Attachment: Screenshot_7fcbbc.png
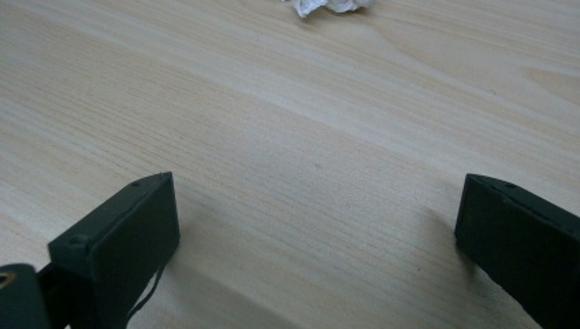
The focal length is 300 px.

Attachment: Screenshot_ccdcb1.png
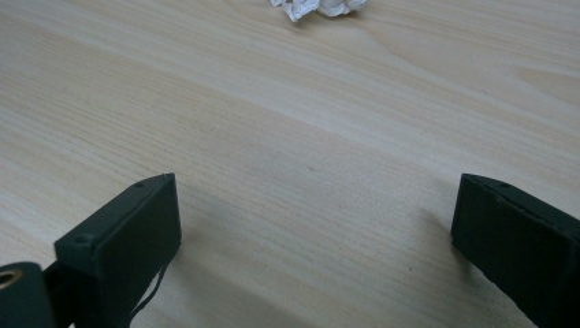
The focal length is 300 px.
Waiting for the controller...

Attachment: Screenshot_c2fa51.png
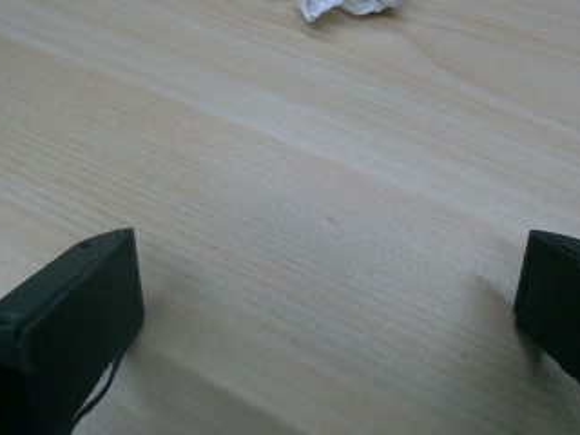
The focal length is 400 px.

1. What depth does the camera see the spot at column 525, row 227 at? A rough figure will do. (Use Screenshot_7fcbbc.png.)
63 mm
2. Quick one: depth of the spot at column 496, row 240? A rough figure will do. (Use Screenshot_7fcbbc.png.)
71 mm
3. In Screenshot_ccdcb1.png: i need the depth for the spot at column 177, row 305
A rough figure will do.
92 mm
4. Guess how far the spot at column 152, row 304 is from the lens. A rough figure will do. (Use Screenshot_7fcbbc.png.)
90 mm
